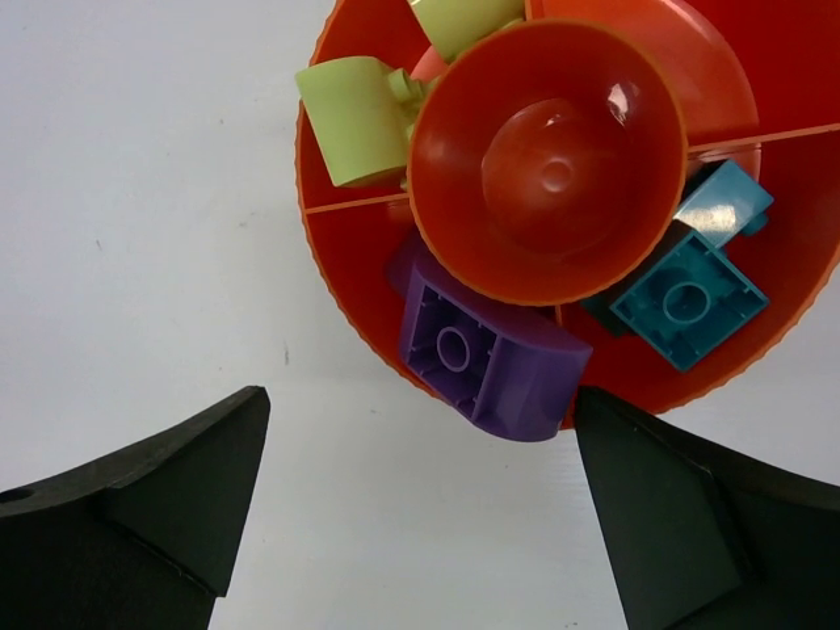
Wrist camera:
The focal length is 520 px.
Does reaching the small blue brick located at column 687, row 301 mean moving the hand left or right? Hmm, right.
How far does the TCP still need to travel forward to reach the level of the small blue brick located at column 687, row 301? 1.6 centimeters along the approach axis.
